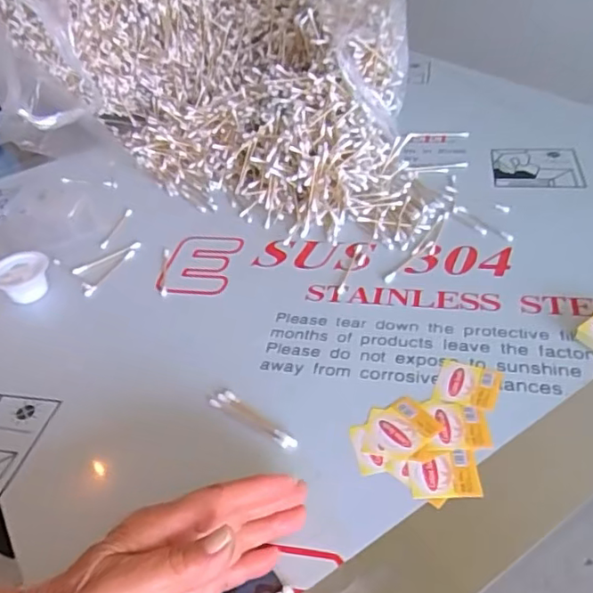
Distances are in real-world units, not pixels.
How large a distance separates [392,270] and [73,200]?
1.307 ft

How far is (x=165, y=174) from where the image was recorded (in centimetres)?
70.9

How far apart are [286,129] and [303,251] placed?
0.14 meters

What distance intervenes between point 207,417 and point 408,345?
168 millimetres

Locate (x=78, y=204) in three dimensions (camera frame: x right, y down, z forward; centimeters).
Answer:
(-25.7, -10.9, 68.1)

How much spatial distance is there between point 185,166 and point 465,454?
0.48m

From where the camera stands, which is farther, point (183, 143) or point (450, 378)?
point (183, 143)

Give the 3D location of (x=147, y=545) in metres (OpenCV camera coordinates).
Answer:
(-0.070, 0.117, 0.272)

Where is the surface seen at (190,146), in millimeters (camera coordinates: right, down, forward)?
(-130, -183, 702)

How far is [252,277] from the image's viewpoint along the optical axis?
553 millimetres

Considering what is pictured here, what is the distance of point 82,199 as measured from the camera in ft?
2.27

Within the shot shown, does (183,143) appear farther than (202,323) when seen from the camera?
Yes

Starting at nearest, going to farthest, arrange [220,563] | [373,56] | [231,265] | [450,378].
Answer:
[220,563]
[450,378]
[231,265]
[373,56]

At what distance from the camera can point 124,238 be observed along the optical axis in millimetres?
612

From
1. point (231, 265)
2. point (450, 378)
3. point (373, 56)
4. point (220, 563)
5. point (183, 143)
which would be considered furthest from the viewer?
point (183, 143)

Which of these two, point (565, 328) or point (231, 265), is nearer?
point (565, 328)

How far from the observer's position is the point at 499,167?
25.76 inches

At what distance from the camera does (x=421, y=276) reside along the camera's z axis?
1.719 ft

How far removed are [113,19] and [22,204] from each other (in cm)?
28.8

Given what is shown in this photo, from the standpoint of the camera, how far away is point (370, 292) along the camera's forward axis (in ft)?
1.70

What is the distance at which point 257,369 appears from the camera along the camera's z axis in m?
0.46

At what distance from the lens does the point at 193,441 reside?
426 mm

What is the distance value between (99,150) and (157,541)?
23.55 inches
